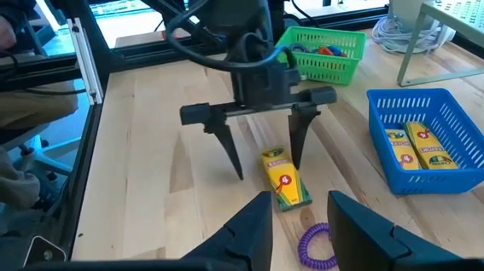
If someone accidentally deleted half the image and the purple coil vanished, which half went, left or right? Right.
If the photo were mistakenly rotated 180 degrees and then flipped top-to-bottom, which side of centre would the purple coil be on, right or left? Left.
